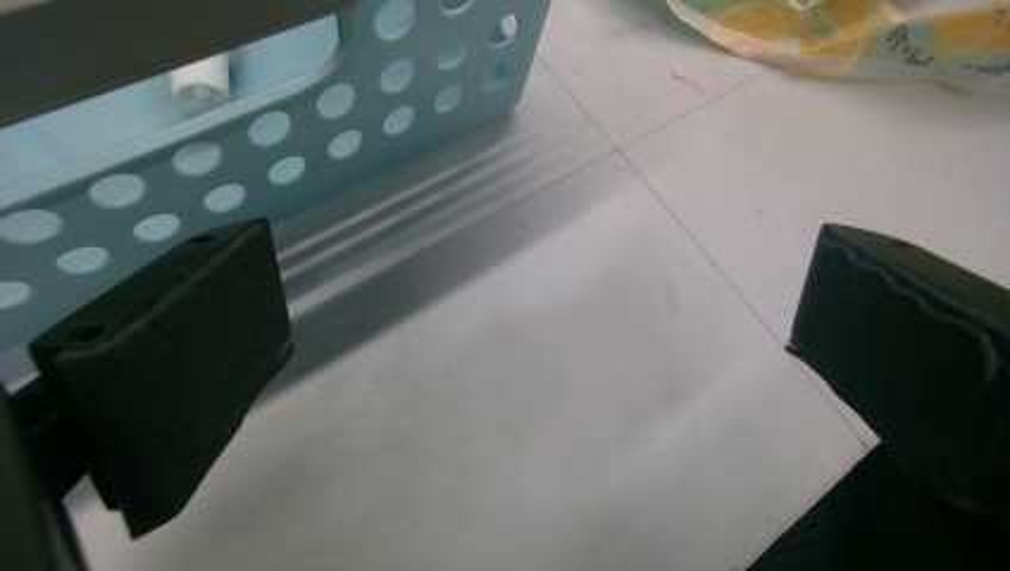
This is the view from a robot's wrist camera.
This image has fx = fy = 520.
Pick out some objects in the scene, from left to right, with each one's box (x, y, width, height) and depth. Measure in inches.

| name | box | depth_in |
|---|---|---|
| light blue plastic basket | [0, 0, 550, 350] | 4.6 |
| white cylindrical object | [169, 55, 62, 59] | 5.2 |
| yellow plastic bag | [667, 0, 343, 90] | 6.6 |

